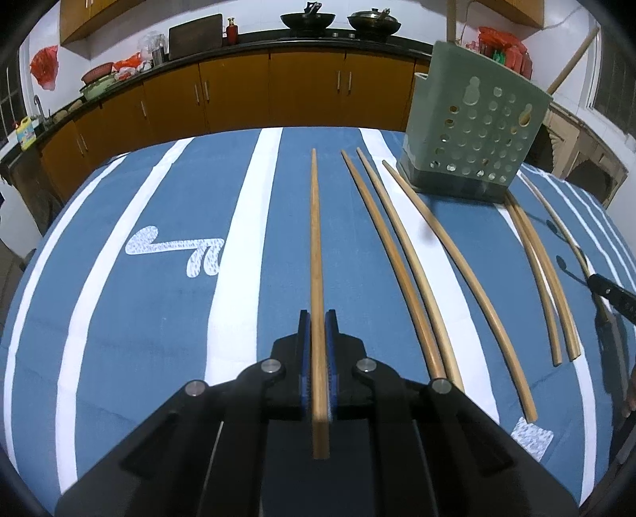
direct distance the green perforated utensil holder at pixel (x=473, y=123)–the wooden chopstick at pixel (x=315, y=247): 17.0 centimeters
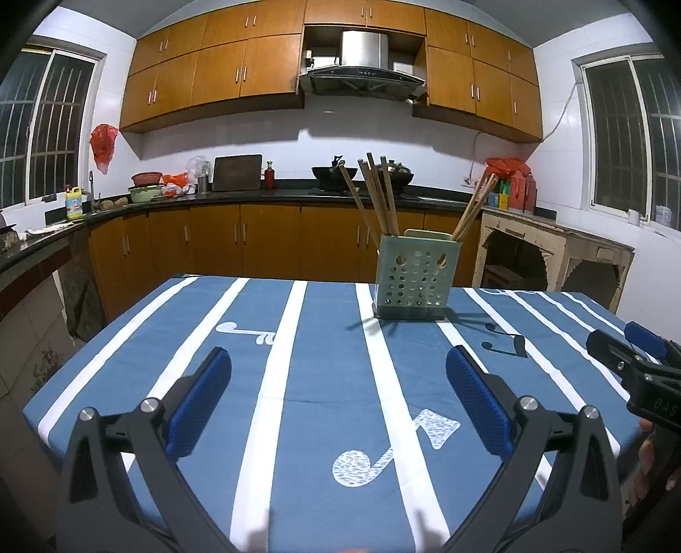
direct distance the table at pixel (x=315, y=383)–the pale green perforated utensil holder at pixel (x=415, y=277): 23.3 centimeters
